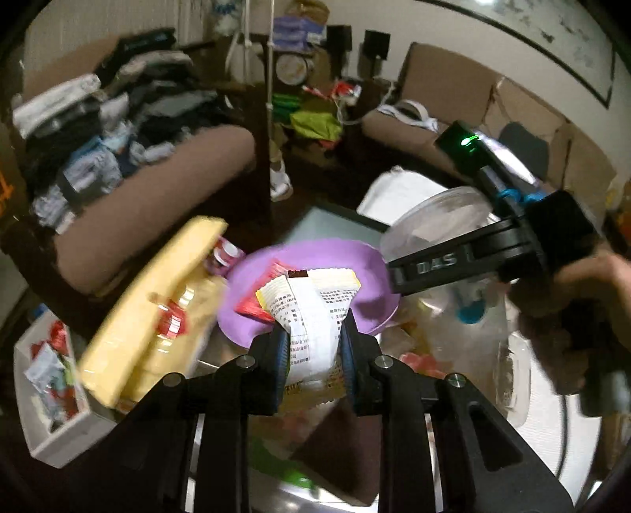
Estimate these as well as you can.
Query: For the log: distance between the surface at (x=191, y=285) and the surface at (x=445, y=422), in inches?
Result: 6.4 in
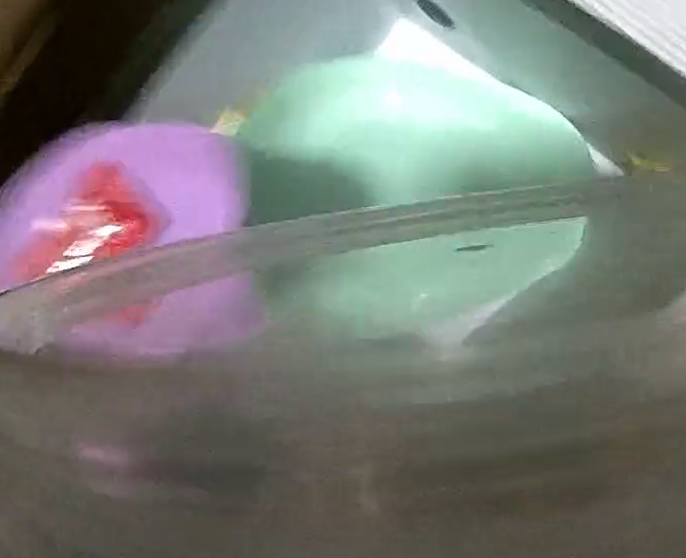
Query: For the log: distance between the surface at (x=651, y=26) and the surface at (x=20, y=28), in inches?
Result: 21.1 in
